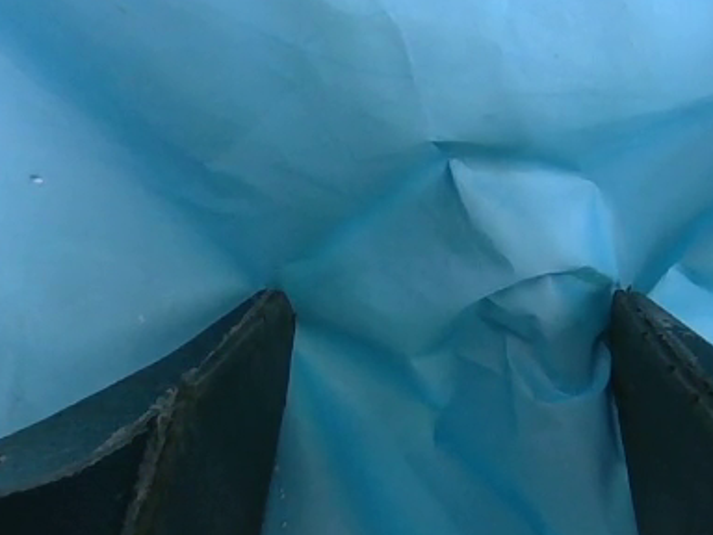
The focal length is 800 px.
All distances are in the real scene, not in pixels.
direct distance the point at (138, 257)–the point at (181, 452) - 4.4cm.
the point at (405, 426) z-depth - 14.1cm.
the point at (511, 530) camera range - 14.2cm.
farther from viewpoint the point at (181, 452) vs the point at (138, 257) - The point at (138, 257).
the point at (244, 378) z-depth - 11.9cm.
